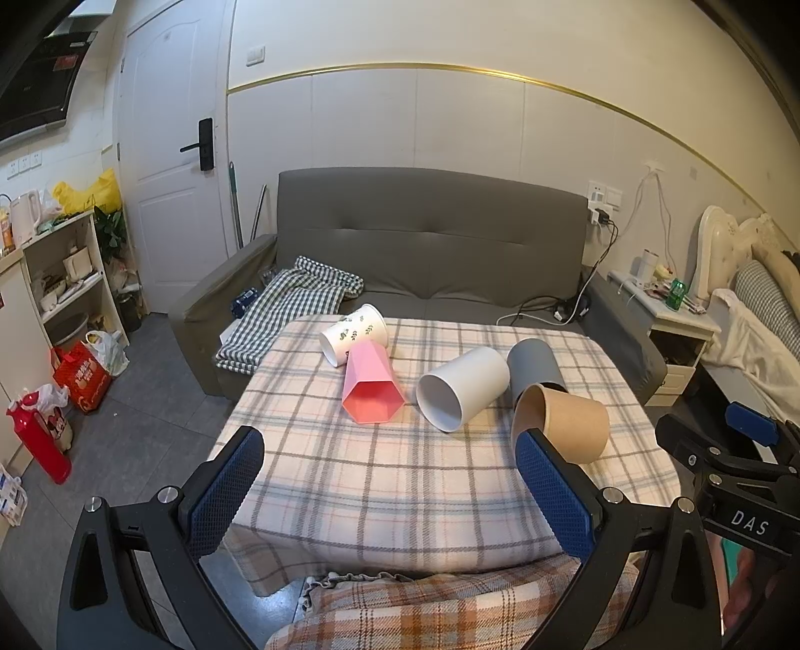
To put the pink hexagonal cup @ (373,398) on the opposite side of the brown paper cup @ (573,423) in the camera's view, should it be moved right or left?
right
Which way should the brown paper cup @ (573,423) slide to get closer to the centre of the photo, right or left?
left
